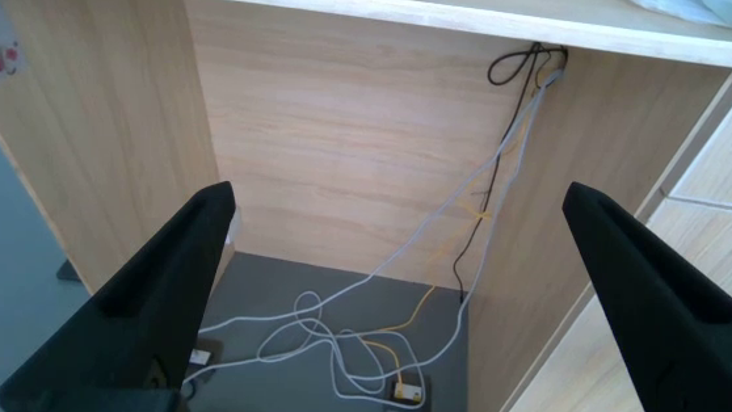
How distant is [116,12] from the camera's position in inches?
29.34

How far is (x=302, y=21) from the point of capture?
0.895 m

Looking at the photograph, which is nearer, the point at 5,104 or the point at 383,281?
the point at 5,104

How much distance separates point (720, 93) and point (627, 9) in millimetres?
113

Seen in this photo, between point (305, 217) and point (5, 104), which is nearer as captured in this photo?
point (5, 104)

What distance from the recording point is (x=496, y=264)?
41.21 inches

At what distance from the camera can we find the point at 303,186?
1190 mm

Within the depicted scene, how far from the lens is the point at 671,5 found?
14.89 inches

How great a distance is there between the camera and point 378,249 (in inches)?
51.36

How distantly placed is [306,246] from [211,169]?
1.195 feet

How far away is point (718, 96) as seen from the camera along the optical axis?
0.391 metres

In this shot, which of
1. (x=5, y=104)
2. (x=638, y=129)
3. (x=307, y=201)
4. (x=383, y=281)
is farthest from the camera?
(x=383, y=281)

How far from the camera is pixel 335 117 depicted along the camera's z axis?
1029 millimetres

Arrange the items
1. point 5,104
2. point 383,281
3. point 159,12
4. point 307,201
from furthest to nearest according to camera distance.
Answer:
point 383,281 → point 307,201 → point 159,12 → point 5,104

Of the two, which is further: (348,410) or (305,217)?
(305,217)

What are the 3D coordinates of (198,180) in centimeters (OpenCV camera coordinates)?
(-42.2, -6.5, 111.0)

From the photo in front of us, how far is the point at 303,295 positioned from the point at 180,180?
502mm

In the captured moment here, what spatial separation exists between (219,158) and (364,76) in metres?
0.473

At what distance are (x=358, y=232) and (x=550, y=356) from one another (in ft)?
2.274

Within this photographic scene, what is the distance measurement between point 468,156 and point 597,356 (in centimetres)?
52.9

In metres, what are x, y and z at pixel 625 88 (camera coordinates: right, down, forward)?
(0.341, -0.154, 0.567)

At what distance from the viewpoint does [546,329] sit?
2.279 ft

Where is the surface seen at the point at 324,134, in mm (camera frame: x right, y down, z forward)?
(-98, -174, 1066)
